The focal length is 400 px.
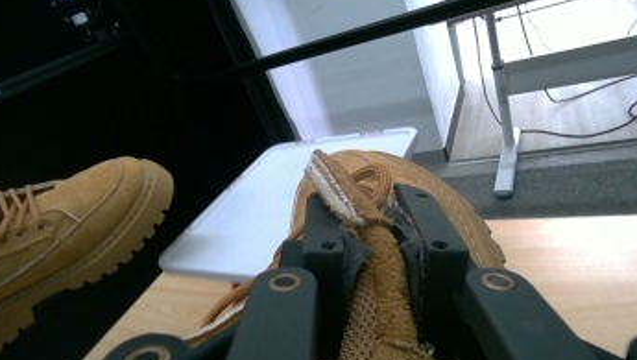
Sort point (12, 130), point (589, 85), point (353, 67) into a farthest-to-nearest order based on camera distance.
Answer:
point (589, 85) → point (353, 67) → point (12, 130)

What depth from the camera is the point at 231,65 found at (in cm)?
149.4

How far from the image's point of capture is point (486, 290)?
6.9 cm

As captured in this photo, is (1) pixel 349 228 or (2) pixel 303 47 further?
(2) pixel 303 47

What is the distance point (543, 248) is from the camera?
475mm

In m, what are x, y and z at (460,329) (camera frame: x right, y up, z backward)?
(0.027, -0.029, -0.075)

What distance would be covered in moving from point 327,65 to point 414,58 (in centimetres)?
39.0

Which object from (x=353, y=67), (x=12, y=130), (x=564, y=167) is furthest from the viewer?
(x=353, y=67)

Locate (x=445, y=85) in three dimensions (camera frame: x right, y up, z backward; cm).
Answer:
(65.6, 48.3, -205.2)

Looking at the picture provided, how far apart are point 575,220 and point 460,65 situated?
211.8 cm

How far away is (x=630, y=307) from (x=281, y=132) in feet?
5.18

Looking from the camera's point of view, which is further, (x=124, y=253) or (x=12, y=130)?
(x=12, y=130)

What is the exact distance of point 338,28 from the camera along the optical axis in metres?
1.68

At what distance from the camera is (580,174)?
147.3 centimetres

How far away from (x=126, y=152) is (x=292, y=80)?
0.83 metres

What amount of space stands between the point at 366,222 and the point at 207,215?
0.44m

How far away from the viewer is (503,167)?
5.350 ft

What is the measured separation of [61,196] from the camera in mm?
420

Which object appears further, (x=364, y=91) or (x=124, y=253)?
(x=364, y=91)

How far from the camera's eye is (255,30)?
169.3 cm

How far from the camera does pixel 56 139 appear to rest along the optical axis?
4.113 ft

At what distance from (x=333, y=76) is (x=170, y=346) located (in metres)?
1.86

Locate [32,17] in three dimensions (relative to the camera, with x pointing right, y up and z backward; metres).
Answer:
(-0.847, 0.481, -1.230)
